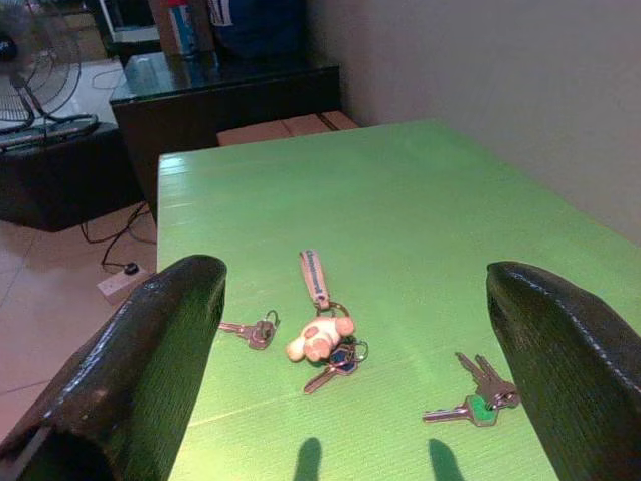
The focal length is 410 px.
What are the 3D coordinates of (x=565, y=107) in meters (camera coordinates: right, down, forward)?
(0.275, -0.150, 0.451)

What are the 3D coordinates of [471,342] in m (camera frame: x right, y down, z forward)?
(0.120, 0.081, 0.321)

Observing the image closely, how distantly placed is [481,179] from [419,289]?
9.01 inches

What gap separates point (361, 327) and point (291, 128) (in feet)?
2.246

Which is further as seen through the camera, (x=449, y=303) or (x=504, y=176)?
(x=504, y=176)

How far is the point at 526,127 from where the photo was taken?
1.666 feet

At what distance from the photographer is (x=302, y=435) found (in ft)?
0.875

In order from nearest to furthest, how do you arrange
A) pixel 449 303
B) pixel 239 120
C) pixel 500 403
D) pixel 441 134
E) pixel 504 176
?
1. pixel 500 403
2. pixel 449 303
3. pixel 504 176
4. pixel 441 134
5. pixel 239 120

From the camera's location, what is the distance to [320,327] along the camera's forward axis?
304 millimetres

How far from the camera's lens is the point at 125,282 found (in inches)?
43.03

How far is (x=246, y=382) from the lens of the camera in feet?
0.976

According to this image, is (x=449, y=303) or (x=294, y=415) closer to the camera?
(x=294, y=415)

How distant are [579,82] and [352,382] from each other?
1.296ft

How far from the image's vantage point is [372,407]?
281 millimetres

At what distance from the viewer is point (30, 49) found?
1192 millimetres

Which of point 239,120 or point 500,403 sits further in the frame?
point 239,120

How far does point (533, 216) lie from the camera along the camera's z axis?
0.452 metres

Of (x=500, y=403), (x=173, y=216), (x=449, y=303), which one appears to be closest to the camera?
(x=500, y=403)

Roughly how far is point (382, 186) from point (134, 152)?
2.142ft

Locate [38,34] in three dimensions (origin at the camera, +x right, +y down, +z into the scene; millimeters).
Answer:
(-824, -603, 1192)

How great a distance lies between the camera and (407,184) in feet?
1.705

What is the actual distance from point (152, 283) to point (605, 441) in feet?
0.264

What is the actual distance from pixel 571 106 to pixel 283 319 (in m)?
0.389
